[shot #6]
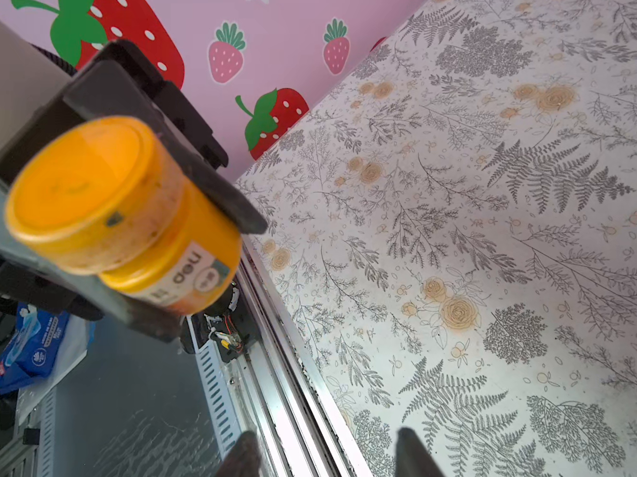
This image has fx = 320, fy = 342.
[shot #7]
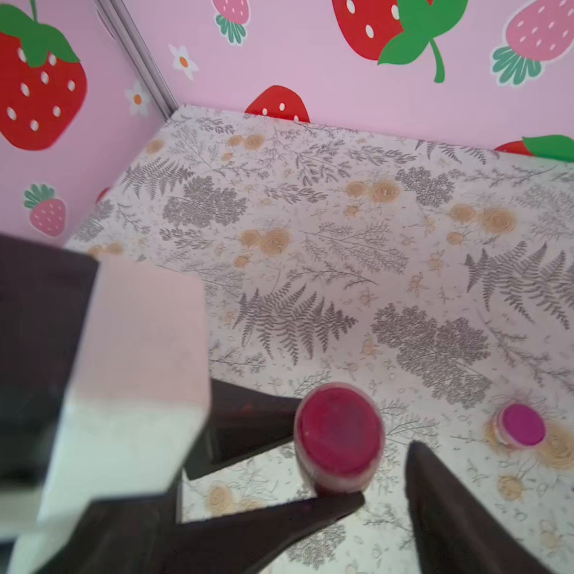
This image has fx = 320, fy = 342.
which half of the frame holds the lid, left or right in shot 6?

left

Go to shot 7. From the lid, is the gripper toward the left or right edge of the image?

left

